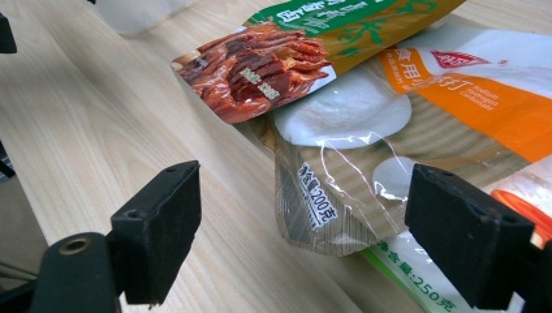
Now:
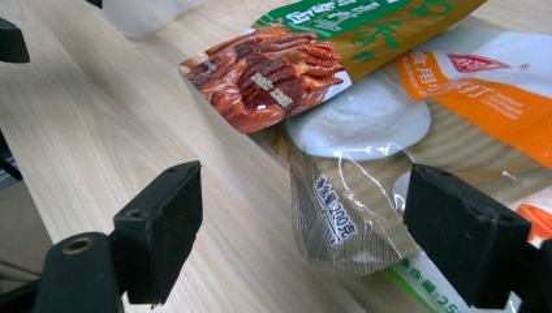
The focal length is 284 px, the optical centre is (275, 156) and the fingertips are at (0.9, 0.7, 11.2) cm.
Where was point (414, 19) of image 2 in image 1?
[399, 17]
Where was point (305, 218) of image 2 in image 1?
[288, 204]
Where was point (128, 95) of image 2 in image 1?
[121, 91]
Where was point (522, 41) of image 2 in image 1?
[502, 38]
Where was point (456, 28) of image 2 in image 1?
[440, 26]
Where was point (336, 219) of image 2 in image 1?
[317, 204]
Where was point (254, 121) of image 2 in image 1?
[241, 113]
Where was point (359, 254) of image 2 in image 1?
[339, 237]
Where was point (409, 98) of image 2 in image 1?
[393, 92]
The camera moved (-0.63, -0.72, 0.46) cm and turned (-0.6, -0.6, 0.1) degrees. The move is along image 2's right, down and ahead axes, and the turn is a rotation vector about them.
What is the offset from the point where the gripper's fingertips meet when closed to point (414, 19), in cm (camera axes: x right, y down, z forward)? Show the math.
Same point in image 1: (399, 17)
Lens distortion: small
Without the rotation = (399, 17) rotated by (0.6, 0.6, -0.1) degrees = (403, 12)
Shift in x = 403 − 414 = -11 px
Pixels from centre = 403 − 275 = 128 px
Depth = (focal length × move right − pixels from centre × move ahead) / shift = (284 × (-0.63) − 128 × 0.46) / (-11) = (-178.92 − 58.88) / (-11) = -237.8 / (-11) = 21.6 cm
Right of the camera = (x − centre x) × depth / focal length = (414 − 275) × 21.6 / 284 = 10.6 cm
Down from the camera = (y − centre y) × depth / focal length = (19 − 156) × 21.6 / 284 = -10.4 cm
Offset = (right, down, depth) − fingertips = (10.6, -10.4, 21.6) − (0.9, 0.7, 11.2) = (9.7, -11.1, 10.4) cm
Is that point where the fingertips would close? no
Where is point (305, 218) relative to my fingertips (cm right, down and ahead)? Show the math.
Same point in image 1: (288, 204)
Lens distortion: small
Without the rotation = (288, 204) rotated by (0.6, 0.6, -0.1) degrees = (291, 201)
Shift in y = 201 − 218 = -17 px
Pixels from centre = 201 − 156 = 45 px
Depth = (focal length × move down − pixels from centre × move ahead) / shift = (284 × (-0.72) − 45 × 0.46) / (-17) = (-204.48 − 20.7) / (-17) = -225.18 / (-17) = 13.2 cm
Right of the camera = (x − centre x) × depth / focal length = (305 − 275) × 13.2 / 284 = 1.4 cm
Down from the camera = (y − centre y) × depth / focal length = (218 − 156) × 13.2 / 284 = 2.9 cm
Offset = (right, down, depth) − fingertips = (1.4, 2.9, 13.2) − (0.9, 0.7, 11.2) = (0.5, 2.2, 2.0) cm
Is that point where the fingertips would close? no
